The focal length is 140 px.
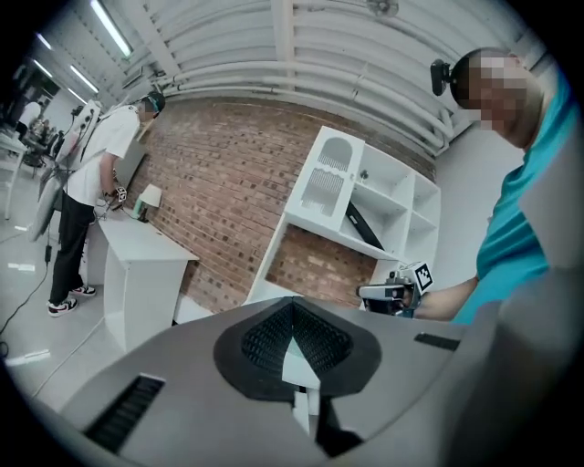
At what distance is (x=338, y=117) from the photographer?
116.0 centimetres

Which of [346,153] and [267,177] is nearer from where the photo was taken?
[346,153]

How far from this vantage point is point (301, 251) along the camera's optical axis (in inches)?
38.32

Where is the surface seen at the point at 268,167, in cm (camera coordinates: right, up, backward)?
(-18.5, 53.7, -107.6)

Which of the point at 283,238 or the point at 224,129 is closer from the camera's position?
the point at 283,238

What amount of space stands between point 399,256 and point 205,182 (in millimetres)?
1546

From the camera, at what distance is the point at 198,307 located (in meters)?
0.94

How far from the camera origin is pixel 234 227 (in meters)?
1.02

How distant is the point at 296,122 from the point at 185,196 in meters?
1.26

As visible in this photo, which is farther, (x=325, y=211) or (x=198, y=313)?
(x=198, y=313)

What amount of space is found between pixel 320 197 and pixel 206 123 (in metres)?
1.61

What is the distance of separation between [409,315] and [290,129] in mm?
1506

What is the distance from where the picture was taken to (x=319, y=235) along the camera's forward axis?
0.98 meters

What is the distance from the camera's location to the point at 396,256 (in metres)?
0.66

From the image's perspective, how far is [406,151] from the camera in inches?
43.39

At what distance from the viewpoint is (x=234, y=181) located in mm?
1068

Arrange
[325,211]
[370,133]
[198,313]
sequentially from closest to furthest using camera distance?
[325,211]
[198,313]
[370,133]

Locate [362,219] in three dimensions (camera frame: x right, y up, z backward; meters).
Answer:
(0.433, 0.076, -0.776)

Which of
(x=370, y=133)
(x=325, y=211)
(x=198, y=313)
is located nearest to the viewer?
(x=325, y=211)

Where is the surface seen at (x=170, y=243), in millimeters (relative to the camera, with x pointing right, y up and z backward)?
(-982, -99, -908)

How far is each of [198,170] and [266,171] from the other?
26.86 inches

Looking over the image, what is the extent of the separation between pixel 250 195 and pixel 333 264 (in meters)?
0.82

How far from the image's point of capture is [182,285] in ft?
3.16
